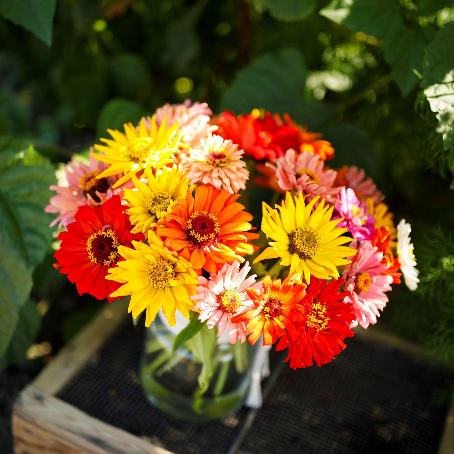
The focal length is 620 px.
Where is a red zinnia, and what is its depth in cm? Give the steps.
Position in the image: (94, 247)
Endpoints: (79, 293), (113, 196)
Apparent size = √((113 - 79)² + (293 - 196)²) = 103 px
Actual size ≈ 7.6 cm
Depth = focal length · actual size / apparent size = 620 · 7.6 / 103 = 45.7 cm
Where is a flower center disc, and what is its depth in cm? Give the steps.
Position in the image: (202, 228)
Endpoints: (197, 245), (207, 211)
Apparent size = √((207 - 197)² + (245 - 211)²) = 35 px
Actual size ≈ 2.5 cm
Depth = focal length · actual size / apparent size = 620 · 2.5 / 35 = 44.3 cm
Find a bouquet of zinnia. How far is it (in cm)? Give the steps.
Position in the image: (209, 236)
Endpoints: (51, 187), (416, 277)
Apparent size = √((416 - 51)² + (277 - 187)²) = 376 px
Actual size ≈ 28.0 cm
Depth = focal length · actual size / apparent size = 620 · 28.0 / 376 = 46.2 cm
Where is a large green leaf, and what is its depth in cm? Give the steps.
Position in the image: (276, 89)
Endpoints: (235, 79), (334, 108)
Apparent size = √((334 - 235)² + (108 - 79)²) = 103 px
Actual size ≈ 12.0 cm
Depth = focal length · actual size / apparent size = 620 · 12.0 / 103 = 72.2 cm
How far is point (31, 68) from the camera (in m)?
0.971
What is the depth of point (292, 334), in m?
0.437
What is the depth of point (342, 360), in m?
0.695
